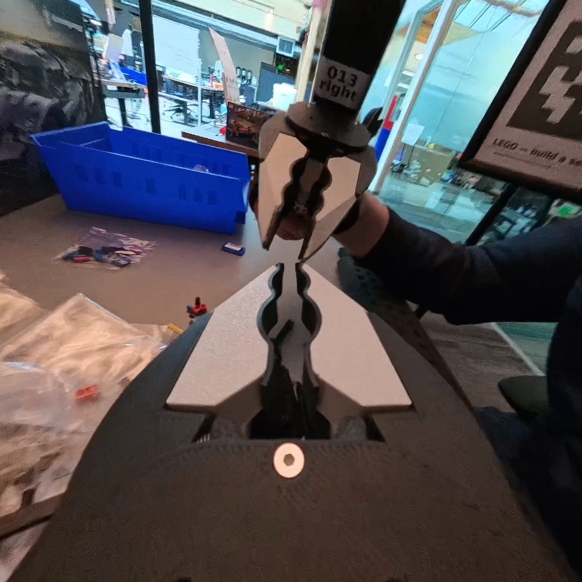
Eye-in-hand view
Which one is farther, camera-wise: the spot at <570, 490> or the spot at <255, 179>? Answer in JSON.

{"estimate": "spot at <255, 179>"}

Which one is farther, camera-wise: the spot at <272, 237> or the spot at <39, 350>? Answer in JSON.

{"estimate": "spot at <39, 350>"}

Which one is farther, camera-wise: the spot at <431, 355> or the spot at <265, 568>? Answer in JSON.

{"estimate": "spot at <431, 355>"}

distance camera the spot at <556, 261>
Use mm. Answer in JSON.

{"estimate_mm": 287}

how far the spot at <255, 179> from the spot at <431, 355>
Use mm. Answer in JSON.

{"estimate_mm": 1759}

